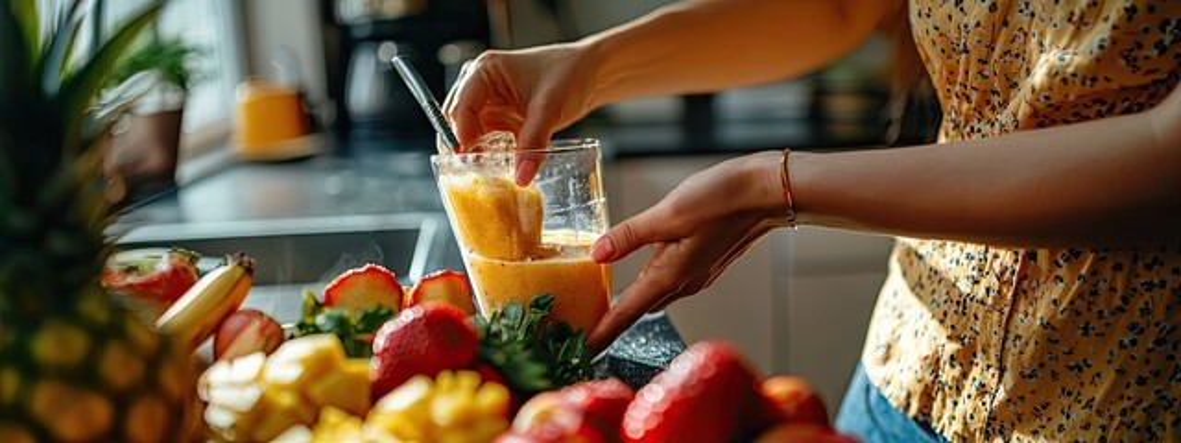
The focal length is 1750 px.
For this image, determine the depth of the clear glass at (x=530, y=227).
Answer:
roughly 1.32 metres
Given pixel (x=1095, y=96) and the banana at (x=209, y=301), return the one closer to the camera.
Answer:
the banana at (x=209, y=301)
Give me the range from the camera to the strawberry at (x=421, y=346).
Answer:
roughly 1.08 metres
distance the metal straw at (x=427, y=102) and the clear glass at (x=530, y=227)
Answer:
roughly 0.14 metres
